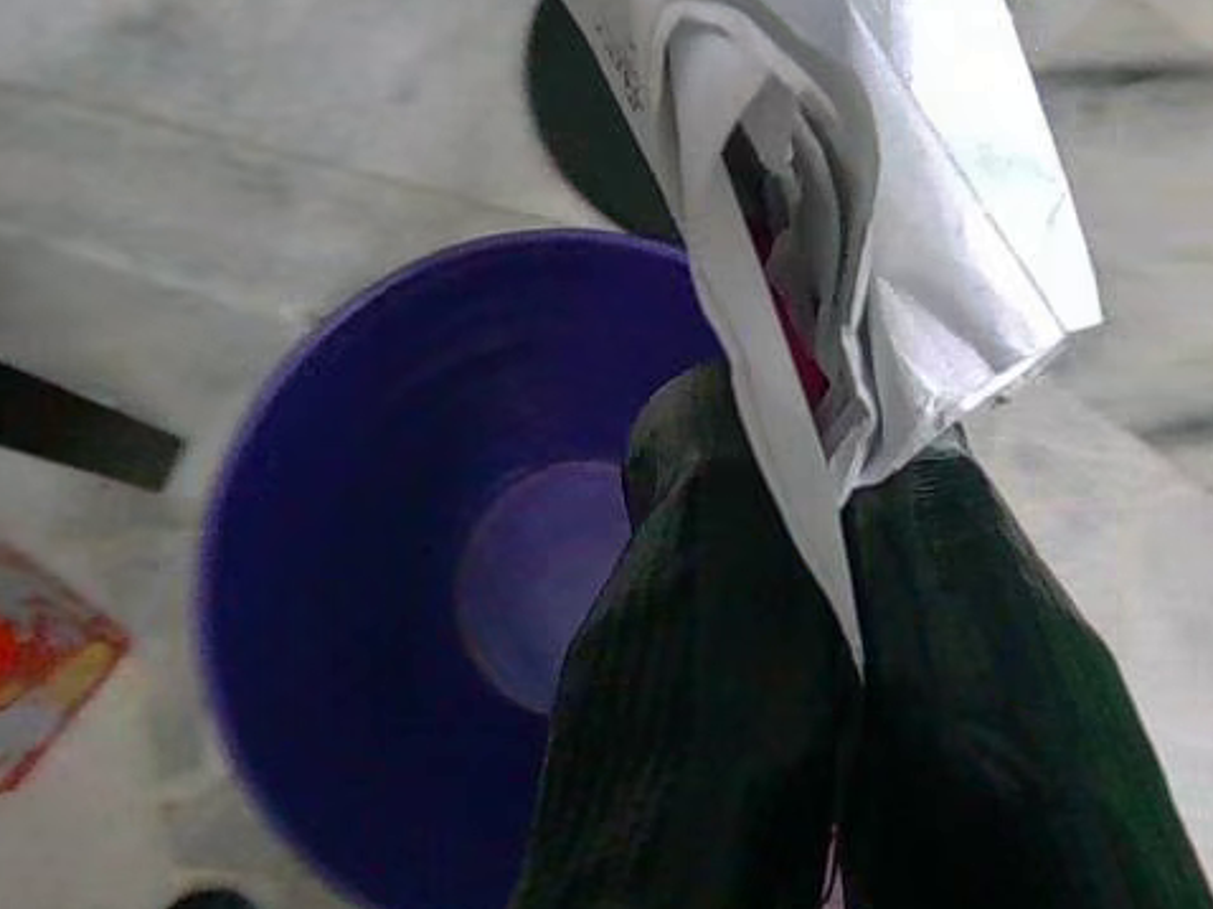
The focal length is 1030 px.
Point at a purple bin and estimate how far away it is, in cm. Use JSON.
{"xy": [447, 542], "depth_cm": 60.7}
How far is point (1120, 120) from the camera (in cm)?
79.1
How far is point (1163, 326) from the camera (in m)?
0.75
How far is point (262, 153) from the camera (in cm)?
71.2
